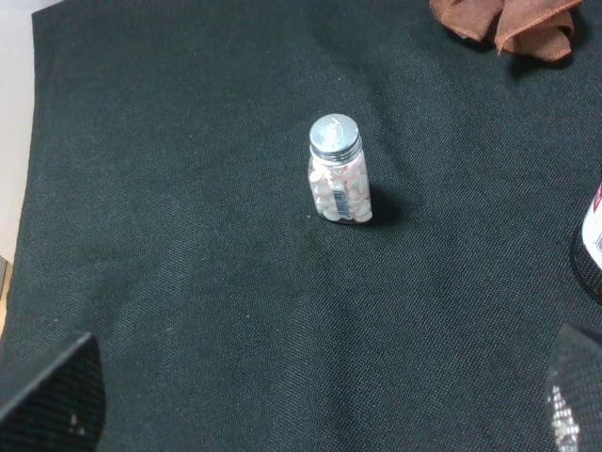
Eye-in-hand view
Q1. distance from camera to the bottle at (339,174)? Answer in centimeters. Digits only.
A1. 36.6

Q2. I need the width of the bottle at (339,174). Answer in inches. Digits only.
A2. 1.6

